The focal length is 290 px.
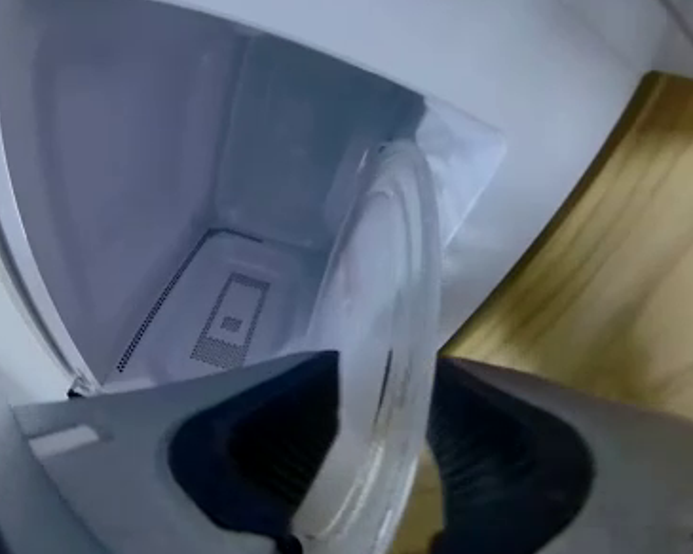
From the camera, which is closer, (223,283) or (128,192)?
(128,192)

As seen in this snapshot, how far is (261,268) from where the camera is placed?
1.315 ft

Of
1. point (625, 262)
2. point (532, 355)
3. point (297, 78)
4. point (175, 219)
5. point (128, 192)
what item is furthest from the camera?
point (175, 219)

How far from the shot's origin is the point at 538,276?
0.10 meters

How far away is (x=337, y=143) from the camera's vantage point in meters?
0.32

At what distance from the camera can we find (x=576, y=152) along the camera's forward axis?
0.211 ft

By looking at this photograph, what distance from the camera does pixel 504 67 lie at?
0.05 m

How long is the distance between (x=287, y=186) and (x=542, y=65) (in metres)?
0.35

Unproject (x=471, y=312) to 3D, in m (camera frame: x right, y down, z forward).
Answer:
(0.052, 0.016, 0.116)

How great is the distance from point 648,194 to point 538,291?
0.181ft

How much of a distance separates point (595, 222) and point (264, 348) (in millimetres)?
330

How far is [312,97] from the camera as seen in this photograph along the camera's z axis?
28.5 centimetres

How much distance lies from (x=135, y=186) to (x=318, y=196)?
21.6 cm

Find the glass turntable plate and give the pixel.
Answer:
(388, 285)

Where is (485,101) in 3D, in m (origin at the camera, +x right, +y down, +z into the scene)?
(0.035, -0.044, 0.058)

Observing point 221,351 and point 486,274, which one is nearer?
point 486,274

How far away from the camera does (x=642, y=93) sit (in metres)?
0.05

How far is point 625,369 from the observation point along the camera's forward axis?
6.5 cm
